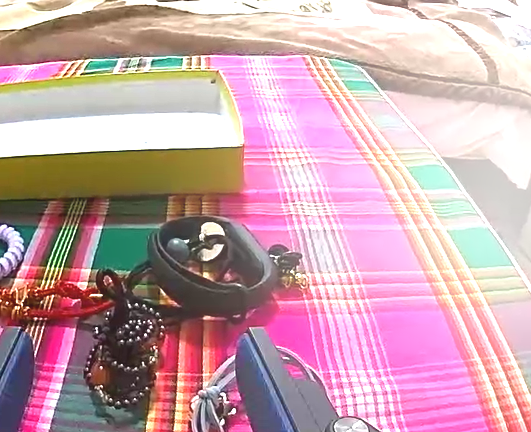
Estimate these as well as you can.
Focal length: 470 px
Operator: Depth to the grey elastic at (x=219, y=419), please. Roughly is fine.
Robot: 16 cm
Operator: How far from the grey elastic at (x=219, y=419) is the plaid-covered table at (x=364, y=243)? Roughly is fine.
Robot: 14 cm
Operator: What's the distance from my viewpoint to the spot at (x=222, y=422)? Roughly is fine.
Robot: 16 cm
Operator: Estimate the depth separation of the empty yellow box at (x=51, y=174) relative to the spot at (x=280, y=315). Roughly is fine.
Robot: 5 cm
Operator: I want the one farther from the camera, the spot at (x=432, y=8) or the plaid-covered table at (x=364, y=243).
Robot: the spot at (x=432, y=8)
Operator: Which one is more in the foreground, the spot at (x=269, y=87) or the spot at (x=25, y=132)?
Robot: the spot at (x=25, y=132)
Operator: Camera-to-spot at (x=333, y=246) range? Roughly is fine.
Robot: 26 cm
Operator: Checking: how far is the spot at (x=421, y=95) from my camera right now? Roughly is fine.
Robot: 87 cm
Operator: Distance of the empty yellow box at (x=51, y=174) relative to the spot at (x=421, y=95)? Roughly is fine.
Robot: 78 cm
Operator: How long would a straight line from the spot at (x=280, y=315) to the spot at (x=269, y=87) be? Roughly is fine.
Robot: 30 cm
